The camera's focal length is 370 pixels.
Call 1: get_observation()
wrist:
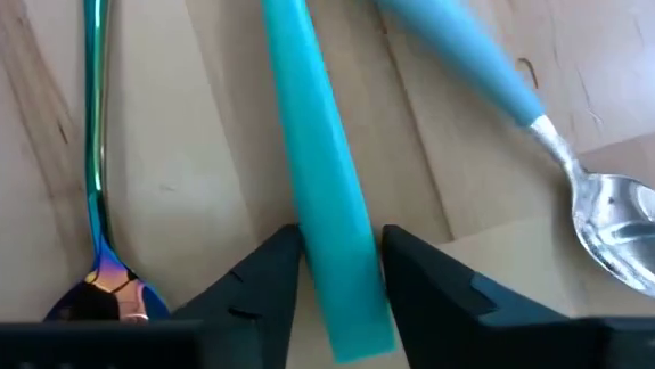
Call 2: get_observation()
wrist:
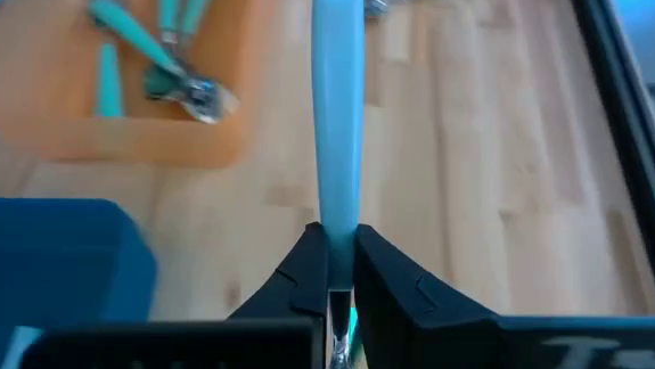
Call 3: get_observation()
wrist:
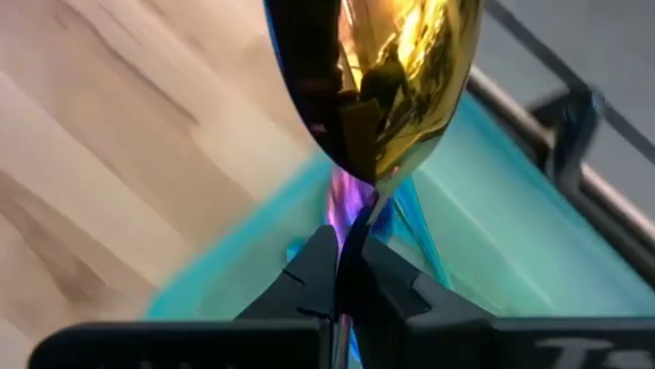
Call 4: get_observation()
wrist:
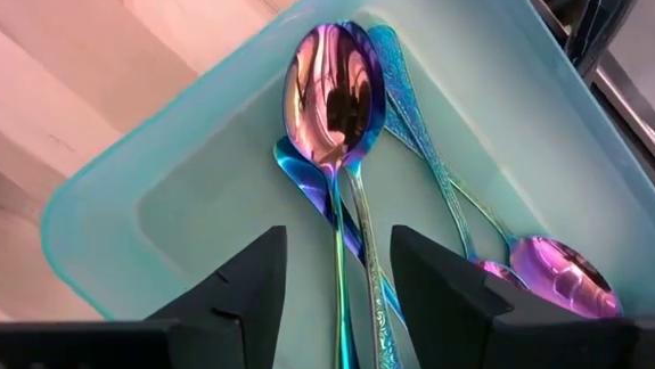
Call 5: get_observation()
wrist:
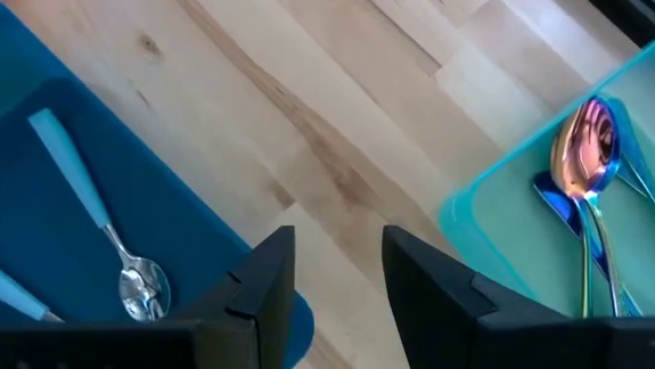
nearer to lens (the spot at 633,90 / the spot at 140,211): spot at 140,211
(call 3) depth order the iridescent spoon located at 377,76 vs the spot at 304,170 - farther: spot at 304,170
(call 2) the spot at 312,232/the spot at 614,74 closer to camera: spot at 312,232
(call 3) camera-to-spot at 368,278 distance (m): 0.08
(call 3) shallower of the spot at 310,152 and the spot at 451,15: spot at 451,15
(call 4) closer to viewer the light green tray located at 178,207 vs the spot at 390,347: light green tray located at 178,207
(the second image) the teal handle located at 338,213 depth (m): 0.09
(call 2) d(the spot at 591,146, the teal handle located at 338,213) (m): 0.29
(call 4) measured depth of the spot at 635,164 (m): 0.17
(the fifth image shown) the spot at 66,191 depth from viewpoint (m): 0.24
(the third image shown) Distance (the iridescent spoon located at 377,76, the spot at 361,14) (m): 0.01
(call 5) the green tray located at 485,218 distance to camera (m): 0.26
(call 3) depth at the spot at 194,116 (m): 0.23
